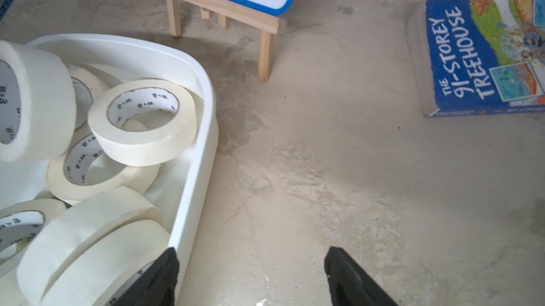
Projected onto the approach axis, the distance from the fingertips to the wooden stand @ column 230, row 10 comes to 21.7 centimetres.
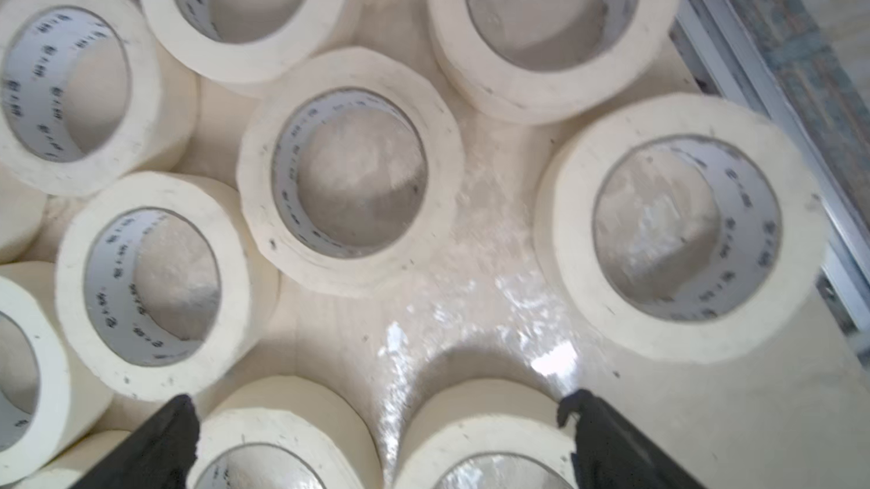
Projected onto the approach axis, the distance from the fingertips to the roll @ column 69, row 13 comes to 17.6 centimetres.
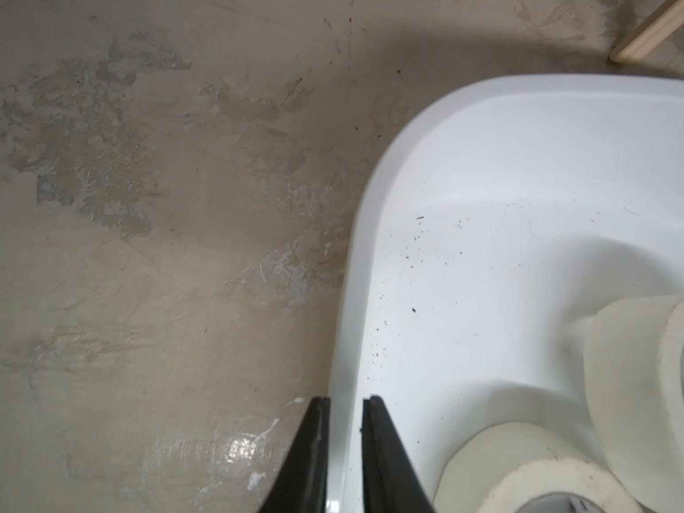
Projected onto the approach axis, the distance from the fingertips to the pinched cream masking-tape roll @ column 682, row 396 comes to 3.4 centimetres.
